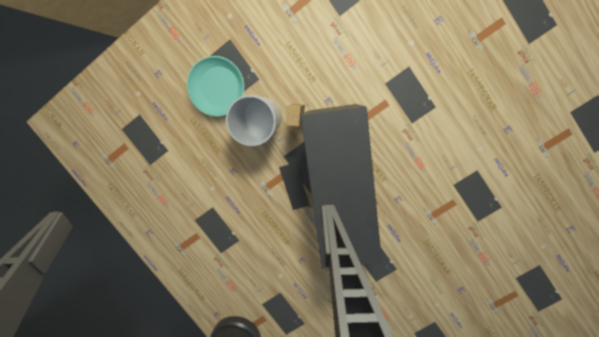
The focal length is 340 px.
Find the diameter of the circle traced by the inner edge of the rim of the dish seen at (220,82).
3 inches.
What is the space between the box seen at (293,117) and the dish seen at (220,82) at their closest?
3 inches.
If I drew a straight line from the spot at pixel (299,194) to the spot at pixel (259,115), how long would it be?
5 inches.
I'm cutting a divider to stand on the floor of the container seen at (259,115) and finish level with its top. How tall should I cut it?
3 inches.
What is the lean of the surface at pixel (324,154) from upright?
90°.
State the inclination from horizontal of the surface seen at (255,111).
0°.
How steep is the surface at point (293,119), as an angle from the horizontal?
1°.
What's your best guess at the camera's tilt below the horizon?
77°.
